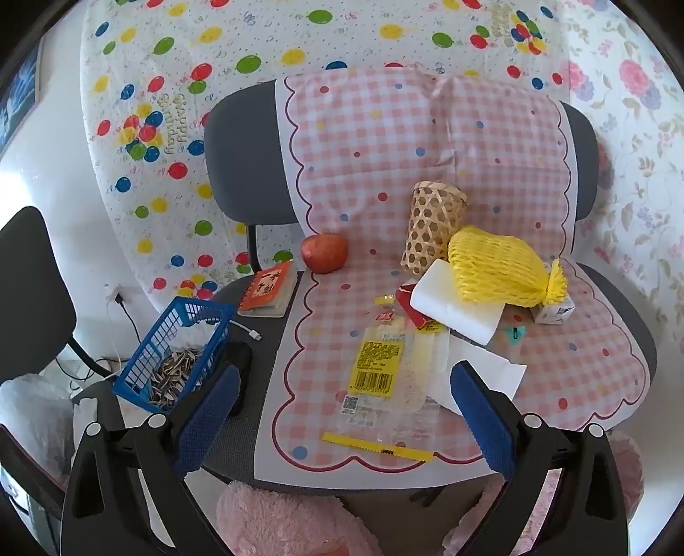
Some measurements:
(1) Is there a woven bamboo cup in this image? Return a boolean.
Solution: true
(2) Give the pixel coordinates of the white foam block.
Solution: 453,308
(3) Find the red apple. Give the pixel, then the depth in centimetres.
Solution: 325,252, 43.9 centimeters
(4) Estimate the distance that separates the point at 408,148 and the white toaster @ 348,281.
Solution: not in frame
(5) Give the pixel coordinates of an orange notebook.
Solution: 267,291
